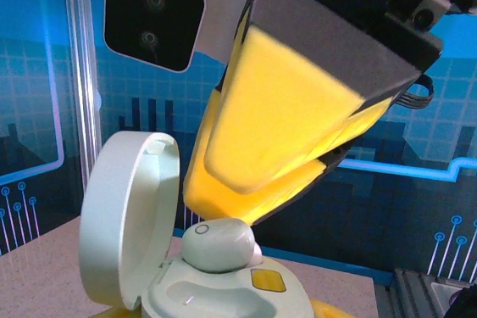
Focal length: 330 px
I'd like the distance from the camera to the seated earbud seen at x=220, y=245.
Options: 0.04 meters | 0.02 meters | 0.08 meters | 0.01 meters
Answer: 0.08 meters
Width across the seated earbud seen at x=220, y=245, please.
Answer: 0.02 meters
